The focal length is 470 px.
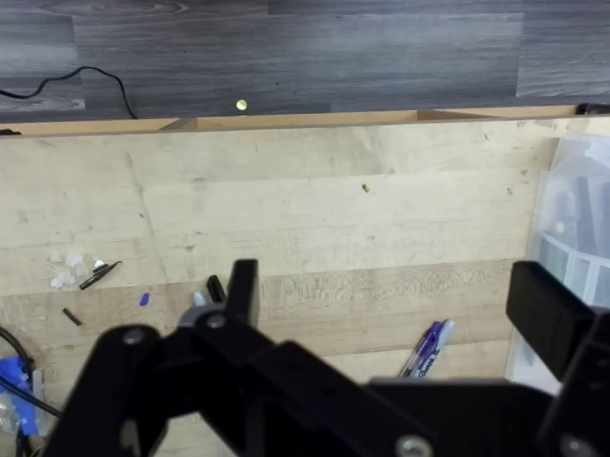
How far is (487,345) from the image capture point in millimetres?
498

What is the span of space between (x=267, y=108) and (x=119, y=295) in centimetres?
100.9

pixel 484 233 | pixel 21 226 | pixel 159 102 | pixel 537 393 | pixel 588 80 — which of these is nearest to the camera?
pixel 537 393

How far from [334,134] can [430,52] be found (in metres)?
1.087

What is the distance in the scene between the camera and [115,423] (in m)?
0.081

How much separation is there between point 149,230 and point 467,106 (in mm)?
1232

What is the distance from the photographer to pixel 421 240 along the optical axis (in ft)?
1.493

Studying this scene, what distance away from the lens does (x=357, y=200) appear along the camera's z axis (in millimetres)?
435

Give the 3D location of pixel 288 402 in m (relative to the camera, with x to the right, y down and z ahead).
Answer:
(-0.003, 0.031, 0.083)

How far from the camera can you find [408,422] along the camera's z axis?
0.243 feet

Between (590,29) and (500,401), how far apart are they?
5.420 feet

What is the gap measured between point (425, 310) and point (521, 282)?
0.334 meters

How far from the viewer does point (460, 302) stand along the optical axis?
48.0cm

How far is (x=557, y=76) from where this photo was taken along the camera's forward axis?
4.647 feet

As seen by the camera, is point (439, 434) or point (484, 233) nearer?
point (439, 434)

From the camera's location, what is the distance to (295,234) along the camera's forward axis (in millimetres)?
435

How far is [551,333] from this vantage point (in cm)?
13.6

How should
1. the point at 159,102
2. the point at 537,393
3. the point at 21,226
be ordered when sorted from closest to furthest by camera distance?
the point at 537,393 < the point at 21,226 < the point at 159,102

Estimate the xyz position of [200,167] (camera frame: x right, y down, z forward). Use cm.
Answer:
(-9.2, -5.3, 40.7)

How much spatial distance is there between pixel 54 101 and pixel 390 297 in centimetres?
119.4

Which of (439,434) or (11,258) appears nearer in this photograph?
(439,434)

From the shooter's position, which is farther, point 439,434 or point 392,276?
point 392,276

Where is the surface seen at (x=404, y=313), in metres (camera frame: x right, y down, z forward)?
(0.101, 0.087, 0.474)
